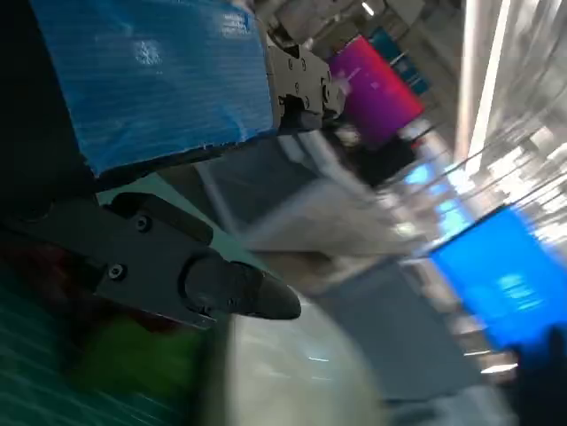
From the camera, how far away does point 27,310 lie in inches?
8.05

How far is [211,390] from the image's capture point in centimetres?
27.3

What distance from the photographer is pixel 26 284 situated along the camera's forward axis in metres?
0.212

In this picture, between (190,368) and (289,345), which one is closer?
(190,368)

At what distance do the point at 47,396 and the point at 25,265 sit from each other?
8.2cm

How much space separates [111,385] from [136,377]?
1.8 cm

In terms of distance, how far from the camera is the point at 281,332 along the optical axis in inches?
15.96

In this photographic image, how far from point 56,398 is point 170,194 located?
0.831ft

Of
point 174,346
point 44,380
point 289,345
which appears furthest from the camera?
point 289,345

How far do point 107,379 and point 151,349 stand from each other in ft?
0.130

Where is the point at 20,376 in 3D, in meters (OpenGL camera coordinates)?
(-0.139, -0.085, -0.182)

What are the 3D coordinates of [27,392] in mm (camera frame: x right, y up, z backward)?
(-134, -93, -180)

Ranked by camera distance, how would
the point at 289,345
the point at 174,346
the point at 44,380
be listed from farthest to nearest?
the point at 289,345 > the point at 174,346 > the point at 44,380

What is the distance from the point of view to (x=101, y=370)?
0.693 feet

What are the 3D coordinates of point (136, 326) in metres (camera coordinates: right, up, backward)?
(-0.106, -0.081, -0.252)

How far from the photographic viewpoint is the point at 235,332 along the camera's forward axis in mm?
331

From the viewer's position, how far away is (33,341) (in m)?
0.198

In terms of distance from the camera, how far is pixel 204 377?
278mm

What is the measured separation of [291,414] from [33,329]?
23.5 centimetres

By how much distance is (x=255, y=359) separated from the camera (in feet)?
1.108

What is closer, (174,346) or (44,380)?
(44,380)

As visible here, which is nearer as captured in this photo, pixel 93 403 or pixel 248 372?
pixel 93 403
